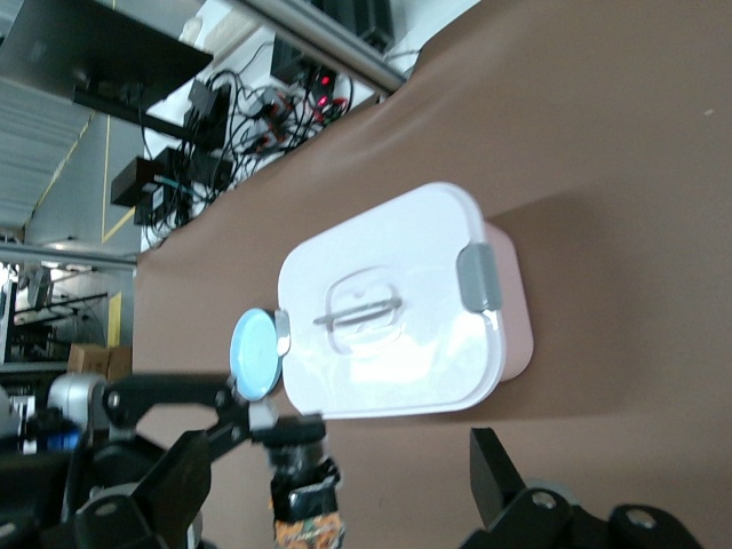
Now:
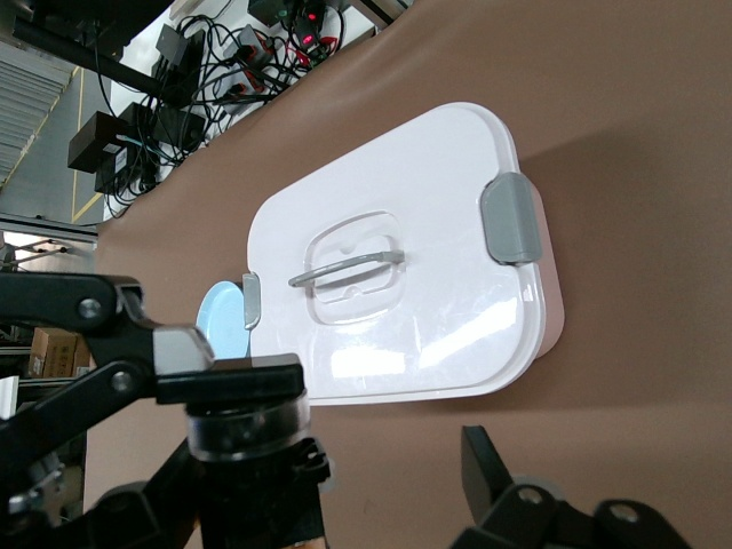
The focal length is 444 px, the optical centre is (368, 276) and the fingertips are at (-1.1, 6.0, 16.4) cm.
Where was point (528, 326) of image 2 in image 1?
[492, 358]
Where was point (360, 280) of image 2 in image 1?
[369, 320]
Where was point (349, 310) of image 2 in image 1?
[361, 343]
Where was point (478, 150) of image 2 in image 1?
[454, 223]
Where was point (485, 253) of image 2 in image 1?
[460, 303]
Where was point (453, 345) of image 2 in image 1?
[439, 372]
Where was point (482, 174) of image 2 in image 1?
[457, 242]
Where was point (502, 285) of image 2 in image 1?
[473, 327]
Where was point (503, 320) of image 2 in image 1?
[474, 354]
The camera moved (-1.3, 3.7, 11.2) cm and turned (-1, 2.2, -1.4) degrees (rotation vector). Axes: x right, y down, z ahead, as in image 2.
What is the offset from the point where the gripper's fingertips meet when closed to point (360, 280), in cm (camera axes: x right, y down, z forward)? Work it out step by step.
Same point in image 1: (369, 320)
Lens distortion: small
With the camera's turn undone = (369, 320) rotated by (1, -2.2, 1.4) degrees = (351, 312)
Disparity in y = 312 − 280 = 32 px
Pixels from centre = 312 − 276 = 36 px
Depth = (focal length × move down − pixels from centre × move ahead) ÷ disparity = (444 × 3.7 − 36 × 11.2) ÷ 32 = (1642.8 − 403.2) ÷ 32 = 1239.6 ÷ 32 = 38.7 cm
Right of the camera = (x − centre x) × depth ÷ focal length = (360 − 368) × 38.7 ÷ 444 = -0.7 cm
Down from the camera = (y − centre y) × depth ÷ focal length = (280 − 276) × 38.7 ÷ 444 = 0.3 cm
From the fingertips = (right, down, depth) − fingertips = (-0.7, 0.3, 38.7) − (-1.1, 6.0, 16.4) = (0.4, -5.7, 22.3) cm
If I closed now, would that point be between the fingertips? no
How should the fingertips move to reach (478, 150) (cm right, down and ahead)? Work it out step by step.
Same point in image 1: (454, 223)
Lens distortion: small
With the camera's turn undone = (454, 223) rotated by (1, -2.2, 1.4) degrees = (438, 217)
Disparity in y = 217 − 150 = 67 px
Pixels from centre = 217 − 276 = -59 px
Depth = (focal length × move down − pixels from centre × move ahead) ÷ disparity = (444 × 3.7 − (-59) × 11.2) ÷ 67 = (1642.8 − (-660.8)) ÷ 67 = 2303.6 ÷ 67 = 34.4 cm
Right of the camera = (x − centre x) × depth ÷ focal length = (478 − 368) × 34.4 ÷ 444 = 8.5 cm
Down from the camera = (y − centre y) × depth ÷ focal length = (150 − 276) × 34.4 ÷ 444 = -9.8 cm
From the fingertips = (right, down, depth) − fingertips = (8.5, -9.8, 34.4) − (-1.1, 6.0, 16.4) = (9.6, -15.8, 18.0) cm
If I closed now, would that point be between the fingertips? no
